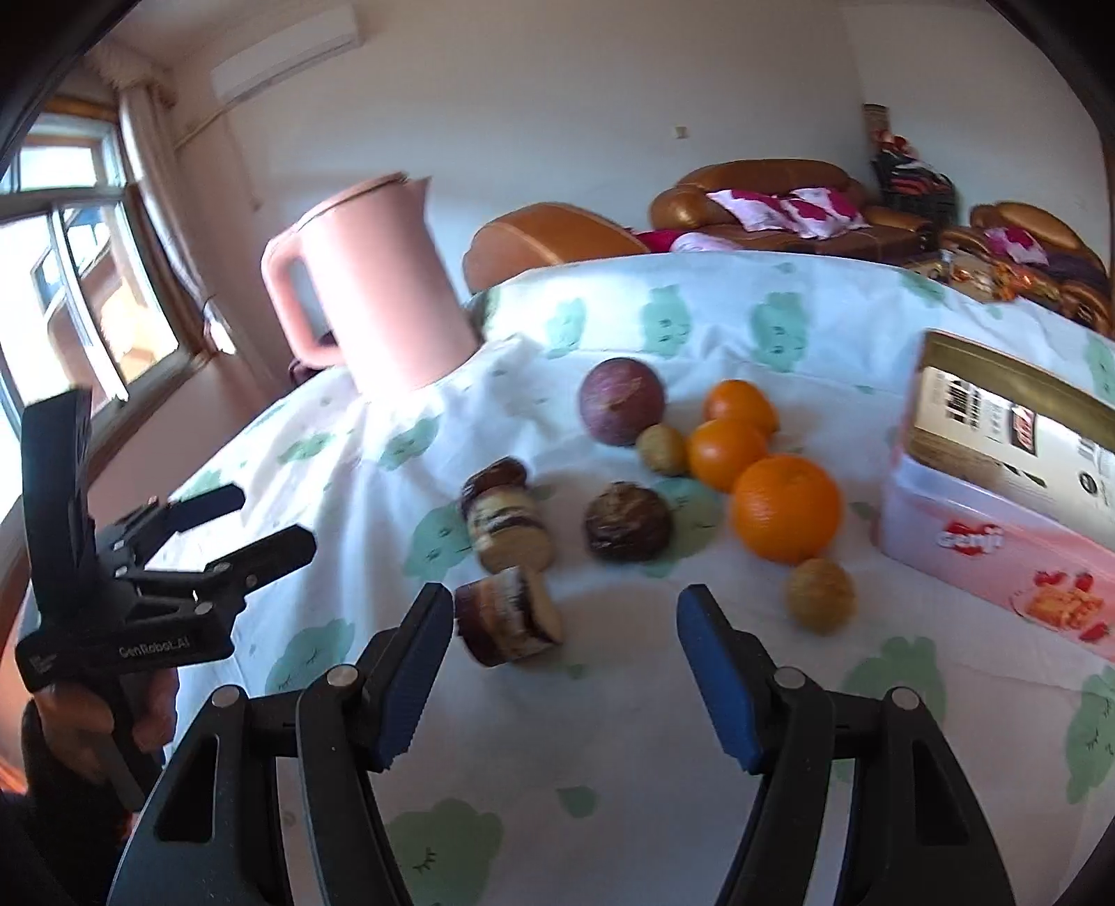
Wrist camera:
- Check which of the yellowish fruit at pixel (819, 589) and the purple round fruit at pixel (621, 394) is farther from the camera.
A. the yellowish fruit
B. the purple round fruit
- B. the purple round fruit
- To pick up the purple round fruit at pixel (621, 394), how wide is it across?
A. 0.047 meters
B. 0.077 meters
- A. 0.047 meters
